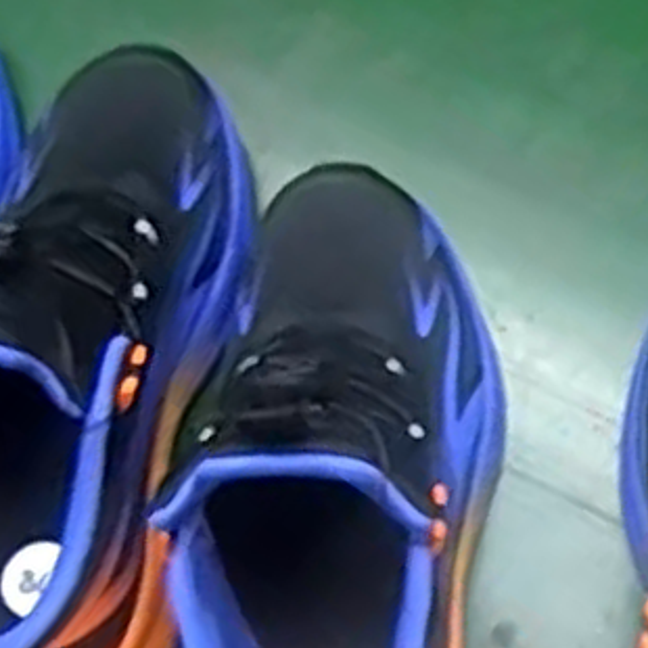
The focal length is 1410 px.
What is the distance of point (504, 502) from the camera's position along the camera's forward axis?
52.3 centimetres

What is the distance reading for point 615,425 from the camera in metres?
0.524

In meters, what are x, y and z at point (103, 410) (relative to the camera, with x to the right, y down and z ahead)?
(-0.067, 0.027, 0.435)

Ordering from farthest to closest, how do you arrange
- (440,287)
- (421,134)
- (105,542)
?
1. (421,134)
2. (440,287)
3. (105,542)

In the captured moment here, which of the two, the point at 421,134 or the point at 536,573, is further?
the point at 421,134

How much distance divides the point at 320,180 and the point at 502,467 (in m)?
0.126

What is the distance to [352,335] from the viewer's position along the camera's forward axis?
478 millimetres

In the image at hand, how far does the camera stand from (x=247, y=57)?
0.616 metres

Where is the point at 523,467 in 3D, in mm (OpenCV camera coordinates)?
(75, 54, 525)

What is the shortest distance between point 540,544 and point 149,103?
0.719 ft

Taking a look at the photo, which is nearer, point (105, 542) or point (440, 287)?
point (105, 542)

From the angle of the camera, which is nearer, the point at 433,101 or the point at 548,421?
the point at 548,421

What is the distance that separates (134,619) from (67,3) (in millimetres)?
316

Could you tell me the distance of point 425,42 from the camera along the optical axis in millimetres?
609

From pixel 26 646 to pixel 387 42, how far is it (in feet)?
1.000

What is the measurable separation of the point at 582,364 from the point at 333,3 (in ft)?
0.664

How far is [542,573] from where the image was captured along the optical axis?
506mm

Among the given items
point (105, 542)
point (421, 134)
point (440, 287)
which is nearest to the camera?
point (105, 542)

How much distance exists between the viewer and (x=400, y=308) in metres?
0.495

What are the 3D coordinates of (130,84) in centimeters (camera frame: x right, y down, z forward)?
(-7.2, -8.9, 54.1)

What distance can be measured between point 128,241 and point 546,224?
0.169 m

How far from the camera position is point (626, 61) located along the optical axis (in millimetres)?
594

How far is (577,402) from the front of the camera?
1.740 ft
